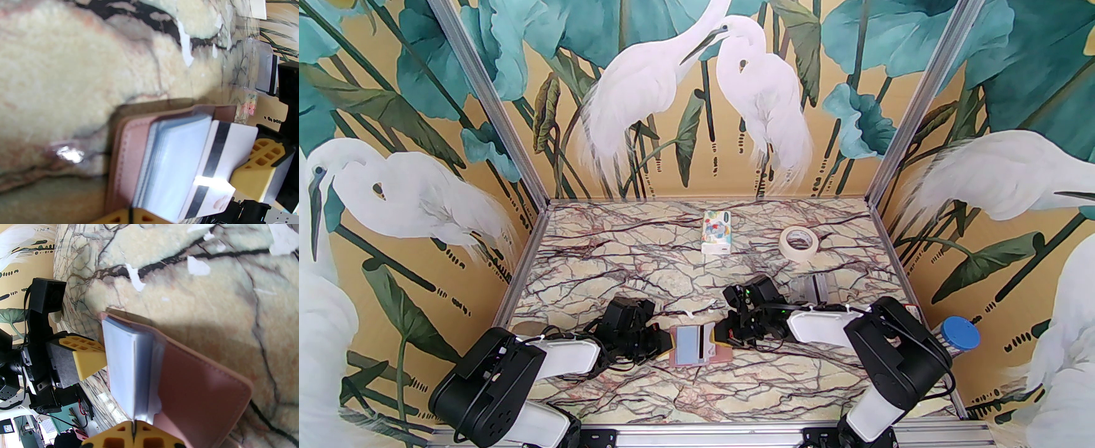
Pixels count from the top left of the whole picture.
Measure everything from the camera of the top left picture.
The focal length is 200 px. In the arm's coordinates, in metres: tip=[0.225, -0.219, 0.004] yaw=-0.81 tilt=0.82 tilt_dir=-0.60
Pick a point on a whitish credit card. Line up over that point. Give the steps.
Whitish credit card: at (223, 156)
Where the gripper would land: (119, 208)
Error right in the image ~ 0.083 m
Error up in the image ~ 0.006 m
Image right, in the arm's axes = (cos(yaw), sin(yaw)) = (cos(-0.81), sin(-0.81)) = (0.689, -0.724)
Image up, in the arm's axes = (-sin(yaw), cos(yaw)) = (0.724, 0.689)
Move = error right * image right + error up * image up = 0.083 * (0.689, -0.724) + 0.006 * (0.724, 0.689) = (0.062, -0.056) m
New position = tip + move = (0.225, -0.219) + (0.062, -0.056) = (0.287, -0.275) m
Length of the move = sqrt(0.062**2 + (-0.056)**2) = 0.084 m
Already lined up (within 0.02 m)? 0.084 >= 0.02, so no
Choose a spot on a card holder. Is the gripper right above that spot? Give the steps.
Card holder: at (124, 156)
Where the gripper would land: (119, 208)
Error right in the image ~ -0.002 m
Error up in the image ~ 0.035 m
Image right, in the arm's axes = (cos(yaw), sin(yaw)) = (cos(-0.81), sin(-0.81)) = (0.689, -0.724)
Image up, in the arm's axes = (-sin(yaw), cos(yaw)) = (0.724, 0.689)
Move = error right * image right + error up * image up = -0.002 * (0.689, -0.724) + 0.035 * (0.724, 0.689) = (0.024, 0.026) m
New position = tip + move = (0.225, -0.219) + (0.024, 0.026) = (0.249, -0.193) m
Length of the move = sqrt(0.024**2 + 0.026**2) = 0.035 m
Lined up (within 0.02 m)? 0.035 >= 0.02, so no
